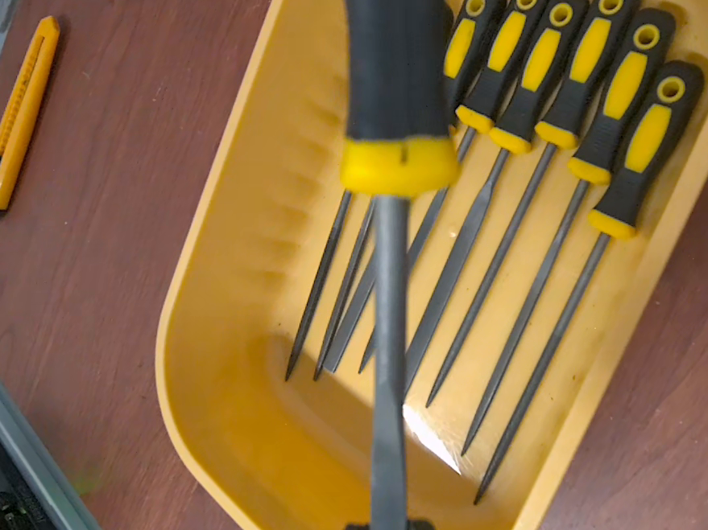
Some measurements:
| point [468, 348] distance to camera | 22.7 centimeters. |
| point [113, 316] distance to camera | 36.3 centimeters. |
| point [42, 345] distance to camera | 40.3 centimeters. |
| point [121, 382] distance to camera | 35.3 centimeters. |
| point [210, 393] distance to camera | 24.8 centimeters. |
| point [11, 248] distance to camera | 43.3 centimeters. |
